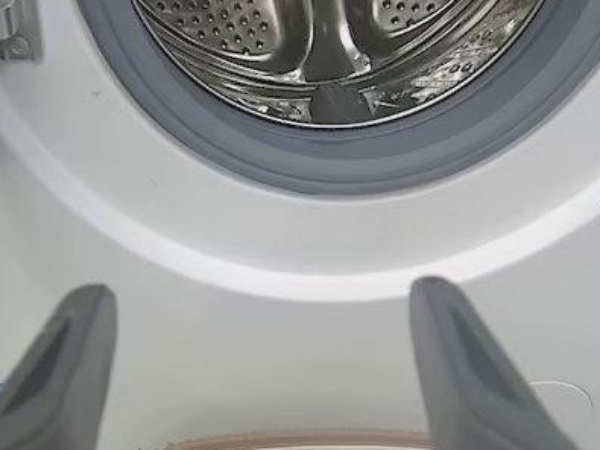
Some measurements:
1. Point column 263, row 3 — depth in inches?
32.3 inches
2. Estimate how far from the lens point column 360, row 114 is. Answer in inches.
21.2 inches
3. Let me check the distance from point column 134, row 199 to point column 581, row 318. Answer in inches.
13.9 inches
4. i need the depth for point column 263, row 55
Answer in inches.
32.8 inches
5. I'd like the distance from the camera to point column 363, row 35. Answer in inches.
33.4 inches
